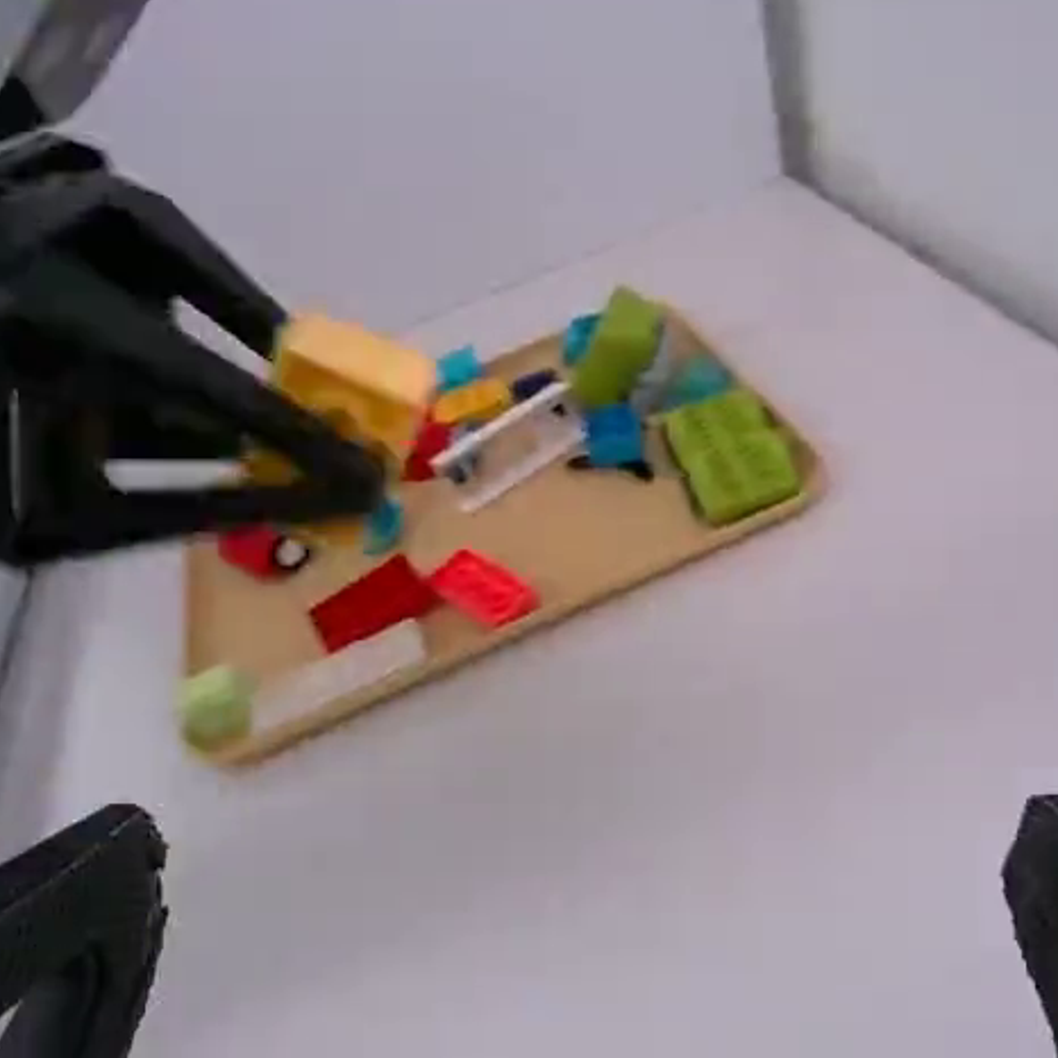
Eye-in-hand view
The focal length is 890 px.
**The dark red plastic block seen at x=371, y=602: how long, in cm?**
6.4 centimeters

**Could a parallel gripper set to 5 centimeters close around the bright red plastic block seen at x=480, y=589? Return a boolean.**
true

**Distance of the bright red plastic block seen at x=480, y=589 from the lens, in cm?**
49.1 centimeters

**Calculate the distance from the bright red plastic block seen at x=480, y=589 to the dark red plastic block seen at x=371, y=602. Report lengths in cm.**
6.1 centimeters

